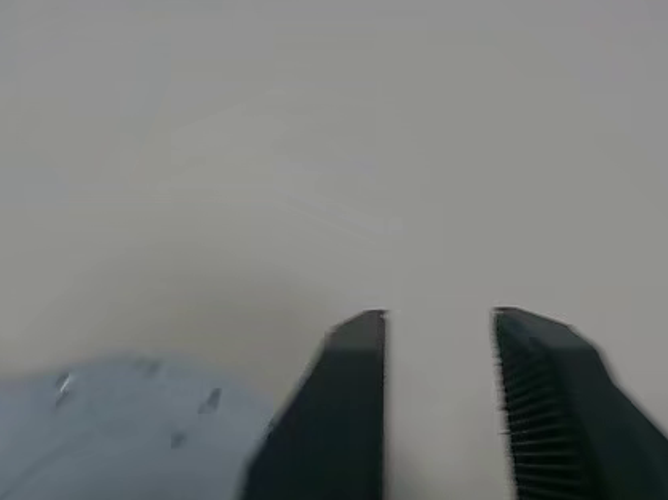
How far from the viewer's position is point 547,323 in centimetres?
8.8

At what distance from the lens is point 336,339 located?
0.277 feet

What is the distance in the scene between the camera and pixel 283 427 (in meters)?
0.067

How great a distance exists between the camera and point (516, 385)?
8.6 cm

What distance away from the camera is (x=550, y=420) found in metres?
0.072

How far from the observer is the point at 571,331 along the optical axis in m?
0.084

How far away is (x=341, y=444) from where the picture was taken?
64 mm

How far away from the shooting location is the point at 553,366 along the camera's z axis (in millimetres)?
75

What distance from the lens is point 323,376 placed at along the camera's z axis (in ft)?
0.245
